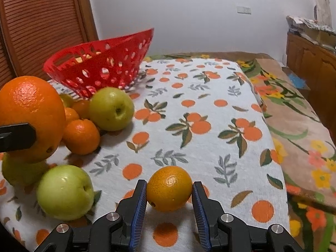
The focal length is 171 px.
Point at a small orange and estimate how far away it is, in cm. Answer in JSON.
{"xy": [169, 188], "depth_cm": 10.9}
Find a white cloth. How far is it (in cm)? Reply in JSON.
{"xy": [201, 101], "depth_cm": 25.2}
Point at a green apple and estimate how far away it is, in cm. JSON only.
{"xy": [111, 109], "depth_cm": 18.5}
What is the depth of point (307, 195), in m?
0.339
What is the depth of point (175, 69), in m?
0.365
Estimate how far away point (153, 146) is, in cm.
19.4
